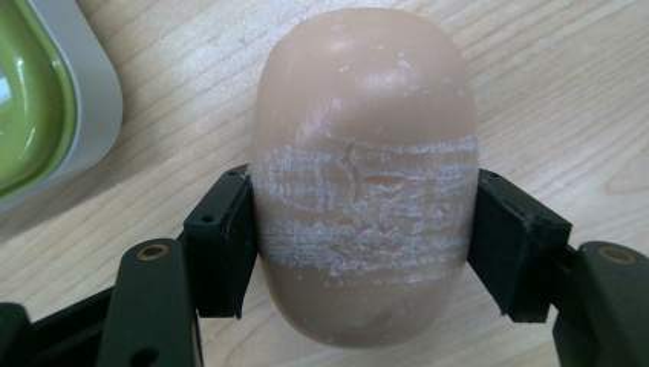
Point to the peach oval soap bar, then give the depth in millimetres.
Answer: (363, 190), 68 millimetres
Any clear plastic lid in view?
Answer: No.
Estimate how far from the lens the point at (233, 217) is. A rough figure will do.
Answer: 69 millimetres.
